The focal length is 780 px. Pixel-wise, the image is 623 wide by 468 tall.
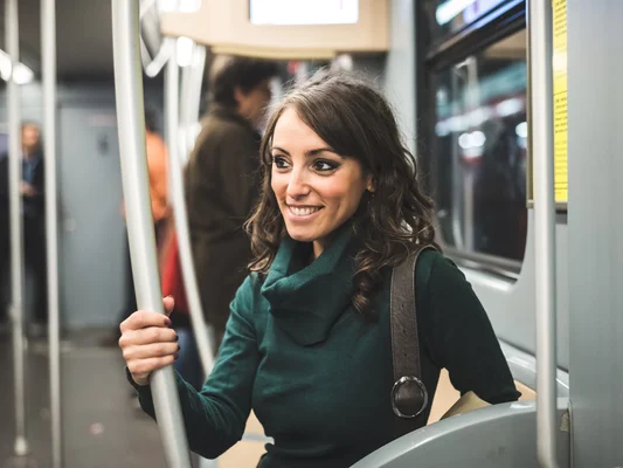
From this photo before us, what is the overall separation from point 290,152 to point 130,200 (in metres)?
0.31

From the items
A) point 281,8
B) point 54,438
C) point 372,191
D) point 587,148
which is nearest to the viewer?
point 587,148

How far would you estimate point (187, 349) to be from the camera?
114 inches

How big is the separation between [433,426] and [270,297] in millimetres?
295

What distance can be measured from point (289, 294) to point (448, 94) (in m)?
1.27

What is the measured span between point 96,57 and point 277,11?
435cm

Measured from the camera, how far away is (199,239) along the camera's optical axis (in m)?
2.41

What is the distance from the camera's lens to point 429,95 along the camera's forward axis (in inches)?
86.8

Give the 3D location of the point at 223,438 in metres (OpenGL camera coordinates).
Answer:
(-0.13, -0.31, -1.18)

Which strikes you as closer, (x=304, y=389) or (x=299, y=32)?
(x=304, y=389)

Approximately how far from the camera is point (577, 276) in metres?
1.02

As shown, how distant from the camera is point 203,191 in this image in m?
2.34

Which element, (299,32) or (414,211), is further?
(299,32)

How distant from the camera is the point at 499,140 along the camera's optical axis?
2126 millimetres

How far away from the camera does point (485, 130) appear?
2.18m

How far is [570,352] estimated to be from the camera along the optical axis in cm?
106

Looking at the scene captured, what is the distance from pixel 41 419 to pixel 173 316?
1714mm

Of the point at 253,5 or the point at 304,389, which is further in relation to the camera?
the point at 253,5

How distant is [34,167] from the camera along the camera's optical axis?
6364 mm

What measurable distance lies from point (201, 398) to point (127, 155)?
0.44m

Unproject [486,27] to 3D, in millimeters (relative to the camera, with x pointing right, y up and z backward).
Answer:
(373, 439, -1656)

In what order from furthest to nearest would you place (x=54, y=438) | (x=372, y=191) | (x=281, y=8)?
(x=54, y=438), (x=281, y=8), (x=372, y=191)

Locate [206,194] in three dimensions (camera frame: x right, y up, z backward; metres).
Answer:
(-0.32, 0.12, -2.34)
